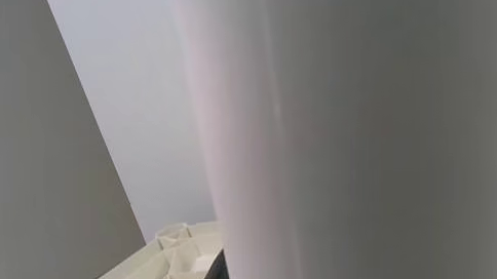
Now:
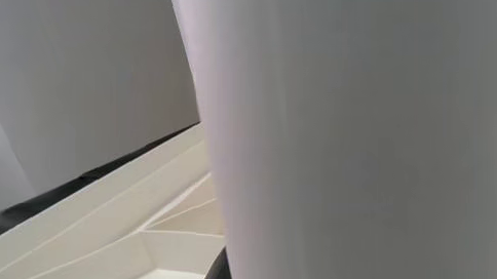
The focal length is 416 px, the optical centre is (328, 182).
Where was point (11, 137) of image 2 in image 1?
out of view
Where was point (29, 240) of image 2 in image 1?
out of view
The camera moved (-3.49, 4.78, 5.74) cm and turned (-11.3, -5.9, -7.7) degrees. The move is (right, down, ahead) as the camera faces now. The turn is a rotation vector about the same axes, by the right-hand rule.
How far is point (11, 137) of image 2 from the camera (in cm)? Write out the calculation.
In image 1: out of view, so can't triangulate
Estimated depth ≈ 86.4 cm
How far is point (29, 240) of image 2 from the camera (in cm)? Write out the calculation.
In image 1: out of view, so can't triangulate
Estimated depth ≈ 32.5 cm
